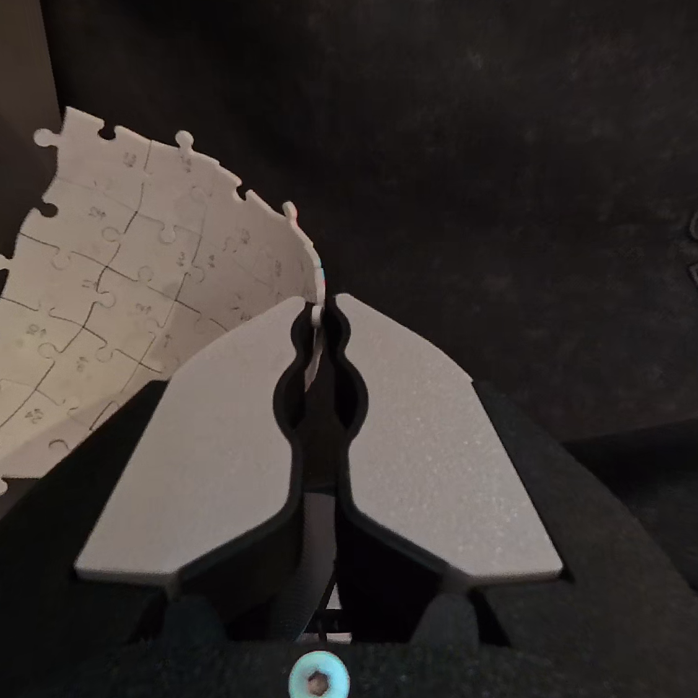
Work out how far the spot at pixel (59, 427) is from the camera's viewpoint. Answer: Estimated at 16.6 centimeters.
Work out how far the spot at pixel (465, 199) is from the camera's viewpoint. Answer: Estimated at 22.4 centimeters.
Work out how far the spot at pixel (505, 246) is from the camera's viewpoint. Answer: Estimated at 22.8 centimeters.
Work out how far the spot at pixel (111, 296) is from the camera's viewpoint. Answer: Estimated at 17.8 centimeters.
